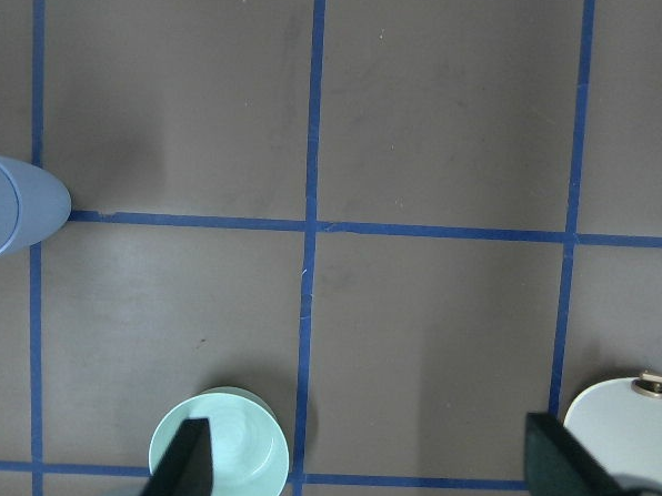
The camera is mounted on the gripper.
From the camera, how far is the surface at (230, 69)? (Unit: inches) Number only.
17.5
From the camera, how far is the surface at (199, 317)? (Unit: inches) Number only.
18.3
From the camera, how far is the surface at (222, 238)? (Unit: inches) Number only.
18.1
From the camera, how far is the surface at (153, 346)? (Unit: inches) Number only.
18.3
